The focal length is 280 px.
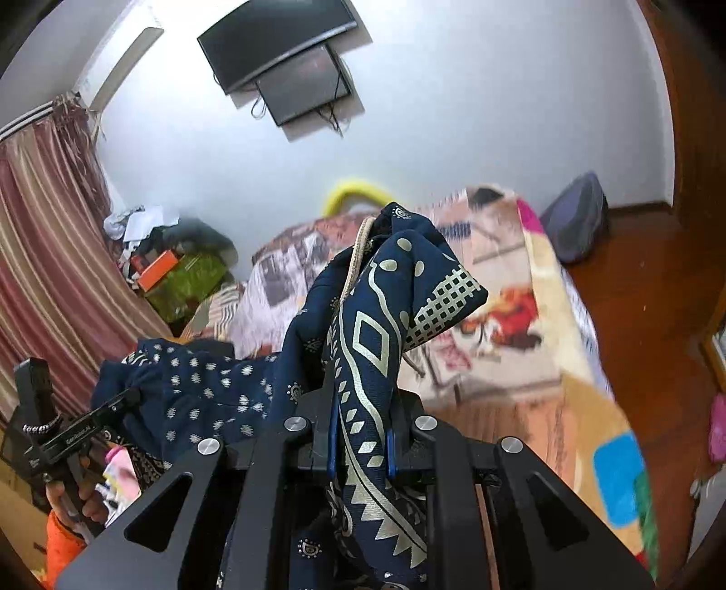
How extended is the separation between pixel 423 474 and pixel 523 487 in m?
0.029

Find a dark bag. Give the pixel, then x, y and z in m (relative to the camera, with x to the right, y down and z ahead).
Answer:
[576,223], at (1.001, -0.349, 0.925)

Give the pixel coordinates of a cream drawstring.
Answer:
[356, 253]

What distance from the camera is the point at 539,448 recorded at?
20.3cm

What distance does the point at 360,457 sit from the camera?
0.243 feet

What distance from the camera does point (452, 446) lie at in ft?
0.219

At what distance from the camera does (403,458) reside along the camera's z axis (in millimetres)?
69

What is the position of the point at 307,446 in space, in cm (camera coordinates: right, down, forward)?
(-1.3, 4.2, 7.3)

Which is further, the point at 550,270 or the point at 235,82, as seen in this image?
the point at 235,82

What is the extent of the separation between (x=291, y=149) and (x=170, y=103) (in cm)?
87.9

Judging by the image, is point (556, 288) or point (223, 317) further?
point (223, 317)

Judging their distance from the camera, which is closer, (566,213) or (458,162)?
(566,213)

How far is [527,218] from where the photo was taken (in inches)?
22.46

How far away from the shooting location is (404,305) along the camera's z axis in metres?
0.107

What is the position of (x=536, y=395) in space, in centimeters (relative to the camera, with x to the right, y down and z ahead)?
(21.1, 10.9, 26.1)

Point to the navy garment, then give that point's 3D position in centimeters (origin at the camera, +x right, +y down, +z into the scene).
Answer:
(376,327), at (0.8, 0.9, 9.9)

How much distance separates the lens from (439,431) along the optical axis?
0.242 ft

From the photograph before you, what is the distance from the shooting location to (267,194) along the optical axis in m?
1.452

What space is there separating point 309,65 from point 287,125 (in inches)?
13.74

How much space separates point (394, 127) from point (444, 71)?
38.4 centimetres
